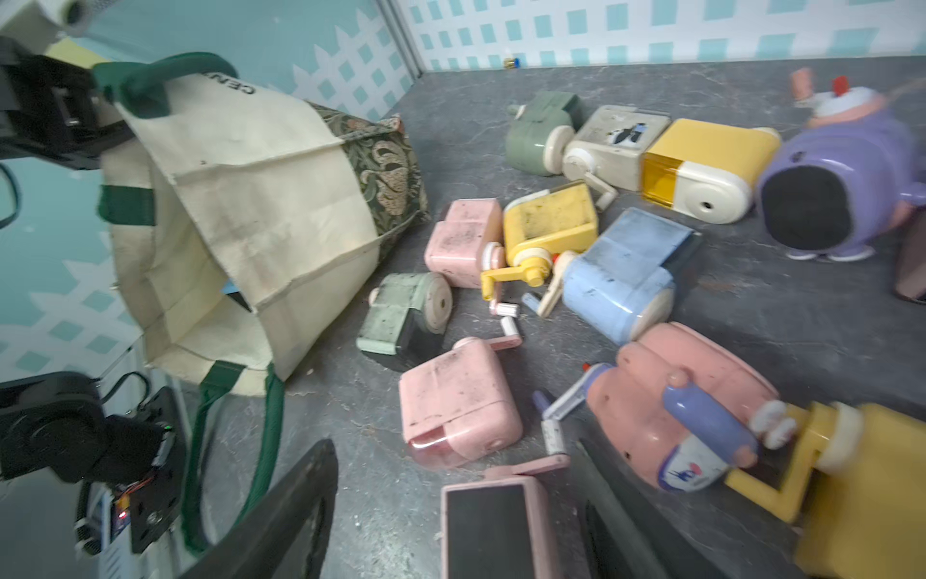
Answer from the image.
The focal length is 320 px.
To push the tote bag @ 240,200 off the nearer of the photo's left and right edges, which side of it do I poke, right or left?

Right

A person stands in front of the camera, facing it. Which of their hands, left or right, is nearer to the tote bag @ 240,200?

Right

